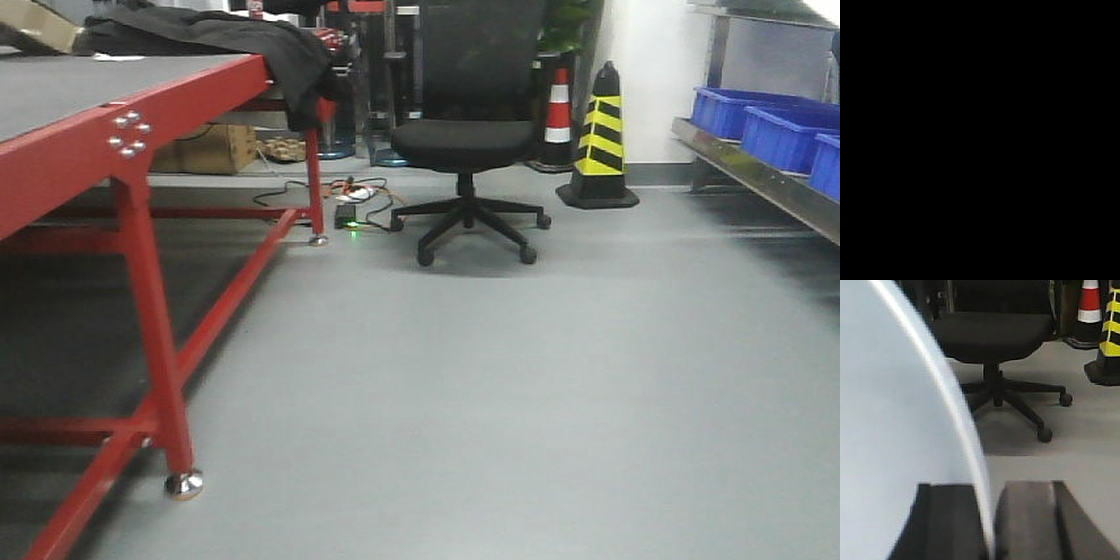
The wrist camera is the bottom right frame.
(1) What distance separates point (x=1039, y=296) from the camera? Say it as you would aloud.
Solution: eight feet
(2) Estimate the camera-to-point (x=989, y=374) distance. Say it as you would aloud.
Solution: eight feet
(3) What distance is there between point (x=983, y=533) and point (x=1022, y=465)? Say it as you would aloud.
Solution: seven feet
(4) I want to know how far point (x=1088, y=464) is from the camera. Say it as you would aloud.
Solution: seven feet
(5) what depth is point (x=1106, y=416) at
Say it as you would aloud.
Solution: eight feet
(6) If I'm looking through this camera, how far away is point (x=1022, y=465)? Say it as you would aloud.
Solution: seven feet
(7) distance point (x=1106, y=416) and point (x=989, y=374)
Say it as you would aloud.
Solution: two feet
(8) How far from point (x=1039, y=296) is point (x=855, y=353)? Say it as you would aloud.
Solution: eight feet
